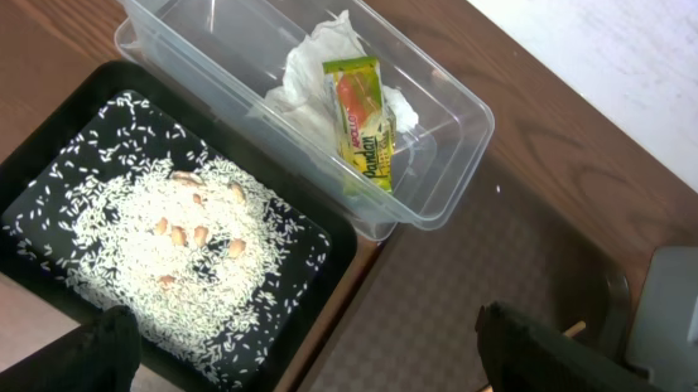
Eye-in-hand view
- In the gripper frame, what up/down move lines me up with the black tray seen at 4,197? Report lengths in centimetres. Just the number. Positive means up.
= -8.4
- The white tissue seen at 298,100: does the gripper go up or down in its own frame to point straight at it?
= down
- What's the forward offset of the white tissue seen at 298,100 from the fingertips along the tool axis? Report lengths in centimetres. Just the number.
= 32.7
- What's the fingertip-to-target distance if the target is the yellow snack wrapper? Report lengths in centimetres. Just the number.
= 31.9
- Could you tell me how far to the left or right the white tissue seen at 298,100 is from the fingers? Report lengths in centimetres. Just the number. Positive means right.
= -0.8
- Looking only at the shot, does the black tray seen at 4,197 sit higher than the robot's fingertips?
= yes
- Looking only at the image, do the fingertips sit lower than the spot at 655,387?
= no
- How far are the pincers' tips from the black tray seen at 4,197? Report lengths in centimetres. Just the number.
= 33.9
